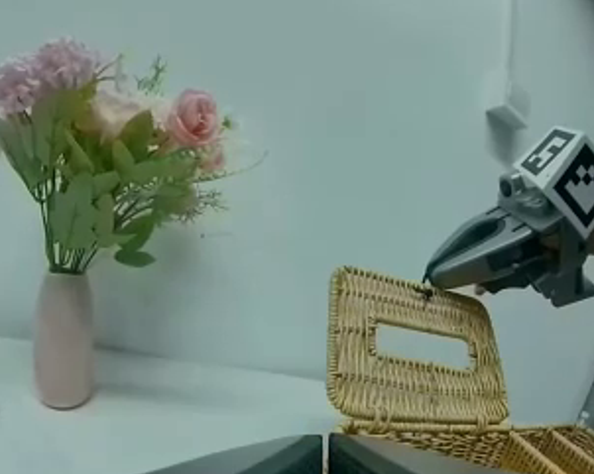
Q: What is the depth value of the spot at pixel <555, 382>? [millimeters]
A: The spot at pixel <555, 382> sits about 674 millimeters away.
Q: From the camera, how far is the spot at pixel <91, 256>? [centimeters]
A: Close to 24.9 centimeters.
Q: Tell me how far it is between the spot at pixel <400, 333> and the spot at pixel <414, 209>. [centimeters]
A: I get 21.9 centimeters.
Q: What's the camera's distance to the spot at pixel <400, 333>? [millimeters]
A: Estimated at 483 millimeters.
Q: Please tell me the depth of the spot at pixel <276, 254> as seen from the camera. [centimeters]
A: 42.6 centimeters from the camera.
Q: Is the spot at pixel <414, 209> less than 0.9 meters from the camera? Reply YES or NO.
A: YES.
